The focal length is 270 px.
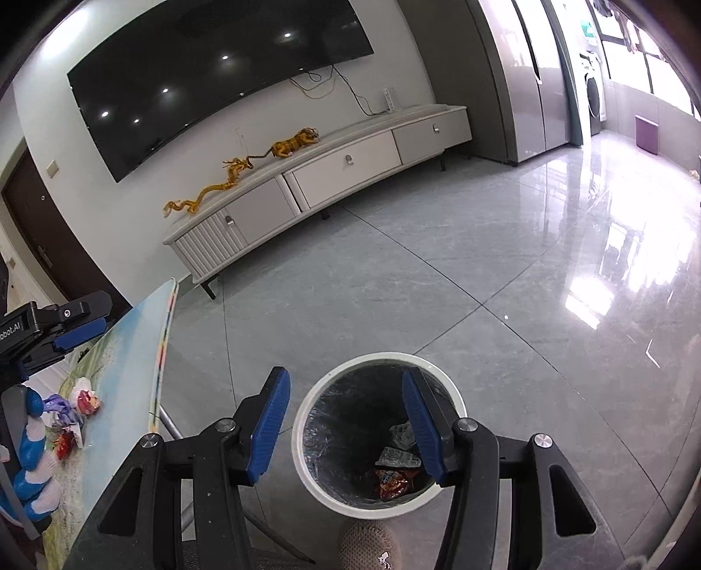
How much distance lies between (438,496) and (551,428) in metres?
0.292

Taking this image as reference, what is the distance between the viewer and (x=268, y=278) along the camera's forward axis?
1.212m

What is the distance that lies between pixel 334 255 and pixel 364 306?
35.6 centimetres

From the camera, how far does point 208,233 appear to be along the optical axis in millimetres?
1098

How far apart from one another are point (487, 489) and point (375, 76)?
1835mm

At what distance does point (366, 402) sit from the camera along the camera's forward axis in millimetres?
471

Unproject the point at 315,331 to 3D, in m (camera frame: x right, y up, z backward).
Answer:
(-0.101, -0.083, -0.881)

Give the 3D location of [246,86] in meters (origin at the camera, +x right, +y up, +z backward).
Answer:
(-0.501, 1.100, -0.946)

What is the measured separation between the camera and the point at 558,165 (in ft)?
3.695

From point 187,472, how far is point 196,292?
5.228ft

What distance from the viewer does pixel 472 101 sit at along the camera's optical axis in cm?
113.3

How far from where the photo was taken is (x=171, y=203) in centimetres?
105.5

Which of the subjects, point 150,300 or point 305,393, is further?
point 305,393

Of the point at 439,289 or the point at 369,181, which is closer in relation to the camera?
the point at 439,289

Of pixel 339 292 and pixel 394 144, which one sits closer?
pixel 339 292

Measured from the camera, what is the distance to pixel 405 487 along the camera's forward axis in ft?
1.301

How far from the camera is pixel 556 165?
112.9 centimetres
